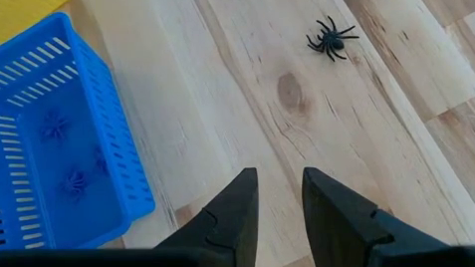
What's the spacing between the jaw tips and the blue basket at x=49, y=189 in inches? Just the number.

8.8

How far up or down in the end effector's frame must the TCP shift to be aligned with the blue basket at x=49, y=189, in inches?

down: 3.1

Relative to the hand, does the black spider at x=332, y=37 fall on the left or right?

right

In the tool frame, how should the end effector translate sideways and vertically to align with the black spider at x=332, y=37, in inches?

right: 1.8, up: 1.3

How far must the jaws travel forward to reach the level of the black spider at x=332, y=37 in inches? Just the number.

5.5

